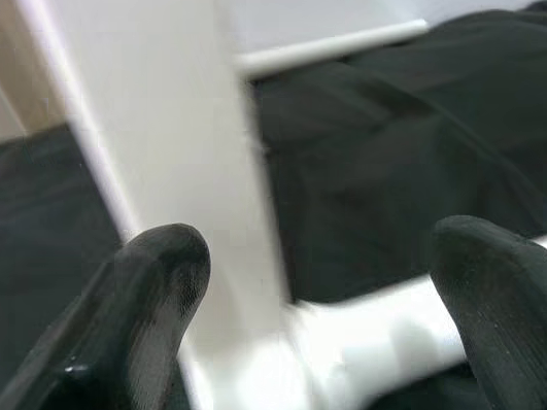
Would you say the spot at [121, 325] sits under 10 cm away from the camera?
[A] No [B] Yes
[B] Yes
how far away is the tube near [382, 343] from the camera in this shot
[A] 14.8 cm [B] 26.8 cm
[A] 14.8 cm
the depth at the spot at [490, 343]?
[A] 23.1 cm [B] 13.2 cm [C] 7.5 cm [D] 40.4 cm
[C] 7.5 cm
